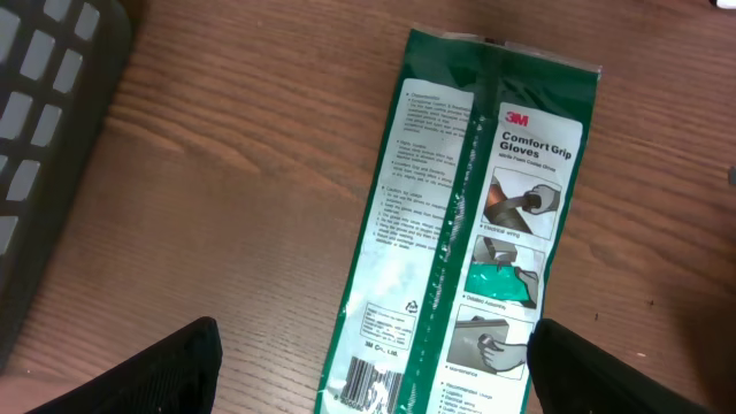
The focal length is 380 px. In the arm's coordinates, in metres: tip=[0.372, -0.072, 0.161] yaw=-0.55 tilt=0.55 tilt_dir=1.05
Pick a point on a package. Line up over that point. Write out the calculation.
Package: pixel (491, 110)
Where the gripper would land: (374, 280)
Gap right in the picture ≈ 0.080 m
Gap up in the picture ≈ 0.117 m
Picture right, in the arm's axes = (cos(yaw), sin(yaw)) = (cos(-0.55), sin(-0.55)) = (0.853, -0.523)
Picture up, in the arm's axes = (-sin(yaw), cos(yaw)) = (0.523, 0.853)
Move = gap right * picture right + gap up * picture up = 0.080 * (0.853, -0.523) + 0.117 * (0.523, 0.853) = (0.129, 0.058) m
New position = tip + move = (0.372, -0.072) + (0.129, 0.058) = (0.501, -0.014) m
Distance to move = sqrt(0.129^2 + 0.058^2) = 0.141 m
Lined up before moving (within 0.02 m)? 0.141 >= 0.02, so no
